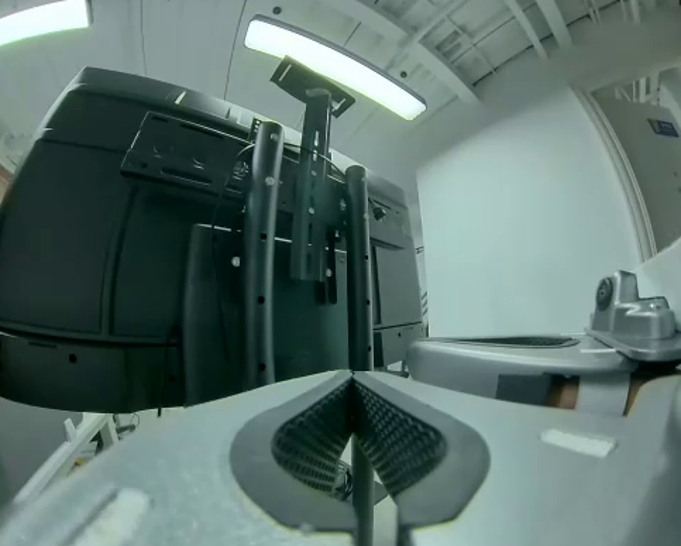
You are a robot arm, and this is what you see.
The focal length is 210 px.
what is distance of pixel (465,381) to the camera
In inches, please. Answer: 3.0
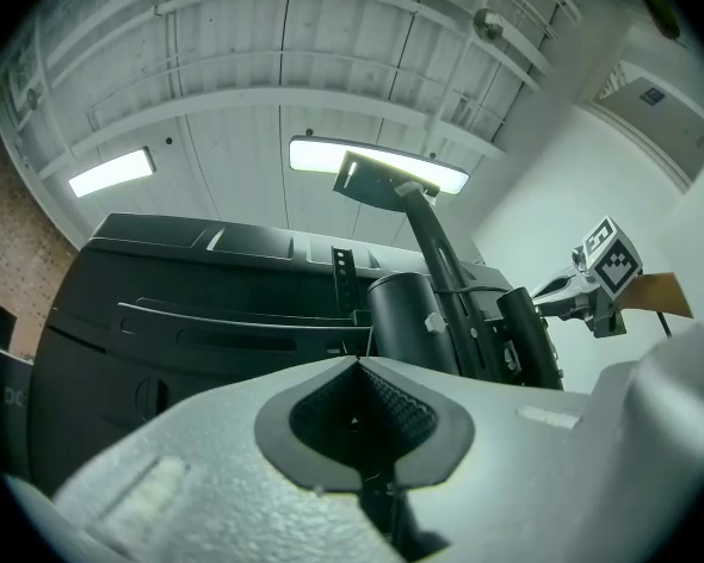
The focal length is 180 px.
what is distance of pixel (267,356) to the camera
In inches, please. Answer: 4.3
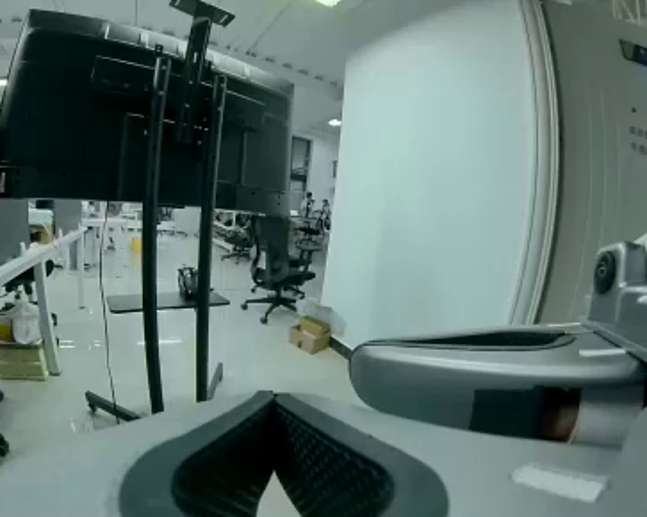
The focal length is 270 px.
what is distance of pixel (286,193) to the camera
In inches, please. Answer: 48.0
